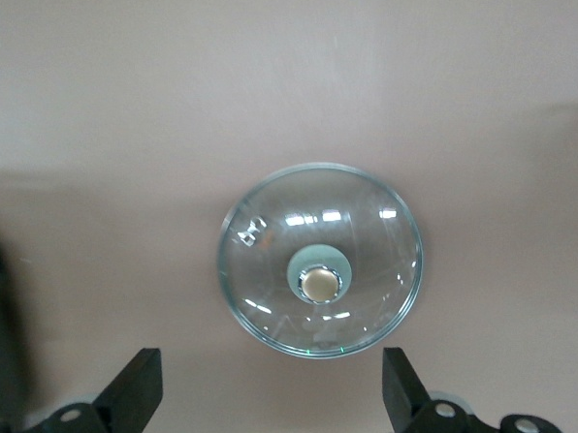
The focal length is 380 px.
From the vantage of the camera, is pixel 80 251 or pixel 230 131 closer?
pixel 230 131

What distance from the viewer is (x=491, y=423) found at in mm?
483

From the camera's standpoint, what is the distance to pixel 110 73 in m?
0.405

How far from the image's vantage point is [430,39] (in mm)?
387

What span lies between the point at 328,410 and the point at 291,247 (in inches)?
8.88

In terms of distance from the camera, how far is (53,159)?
0.427 m

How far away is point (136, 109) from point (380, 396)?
1.496 ft

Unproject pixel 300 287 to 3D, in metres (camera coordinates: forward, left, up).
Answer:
(0.414, -0.012, -0.078)

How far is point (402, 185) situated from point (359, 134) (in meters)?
0.076

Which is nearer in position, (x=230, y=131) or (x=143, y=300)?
(x=230, y=131)

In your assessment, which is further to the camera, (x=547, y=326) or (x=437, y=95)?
(x=547, y=326)

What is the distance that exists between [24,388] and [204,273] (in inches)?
10.71

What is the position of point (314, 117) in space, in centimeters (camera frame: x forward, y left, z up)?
(40.9, -2.8, 10.8)

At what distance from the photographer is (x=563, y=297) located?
444 millimetres

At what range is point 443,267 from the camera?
0.441m

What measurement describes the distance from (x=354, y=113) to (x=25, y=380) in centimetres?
52.6

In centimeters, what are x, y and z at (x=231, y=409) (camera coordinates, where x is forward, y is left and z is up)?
(49.1, 7.5, -25.2)

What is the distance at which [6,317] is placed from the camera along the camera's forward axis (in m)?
0.450

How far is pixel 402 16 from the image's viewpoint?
0.384m

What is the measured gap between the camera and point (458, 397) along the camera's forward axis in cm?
47.6

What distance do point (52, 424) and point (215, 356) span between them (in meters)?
0.395
